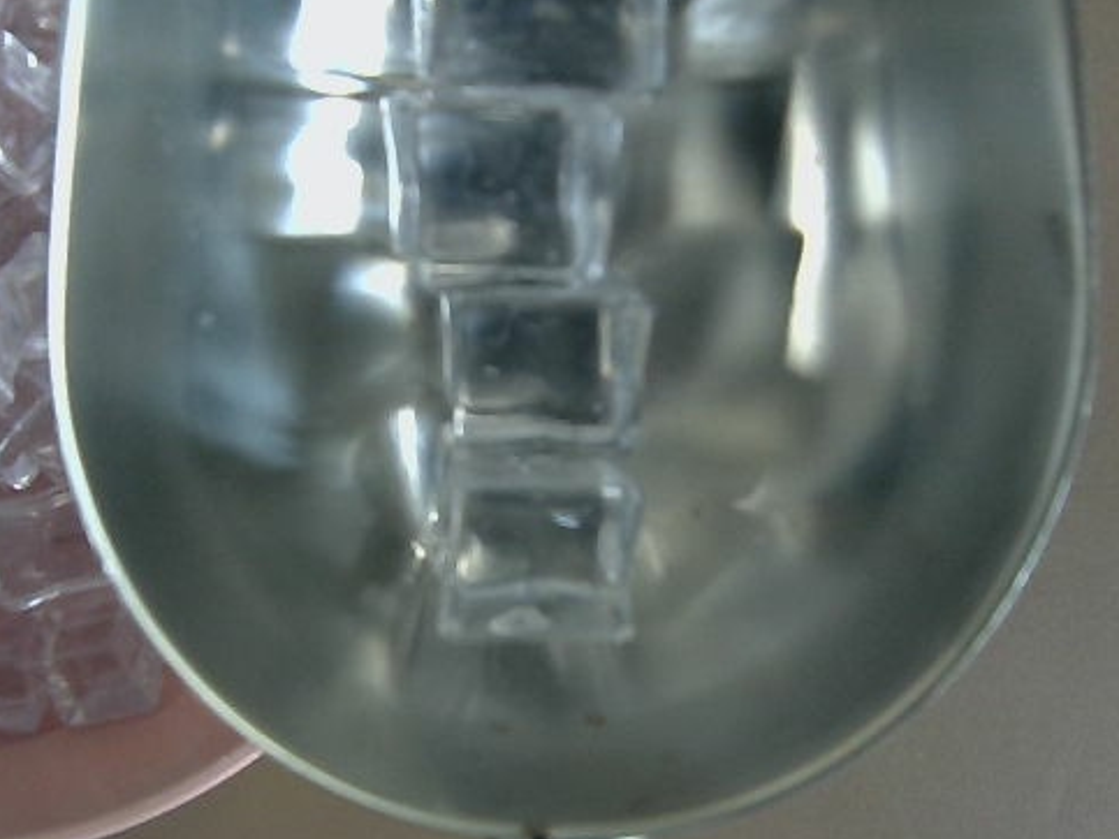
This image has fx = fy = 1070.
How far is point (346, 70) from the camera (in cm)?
11.7
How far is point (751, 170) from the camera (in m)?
0.123
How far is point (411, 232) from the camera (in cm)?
11.4
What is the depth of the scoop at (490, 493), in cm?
10.9
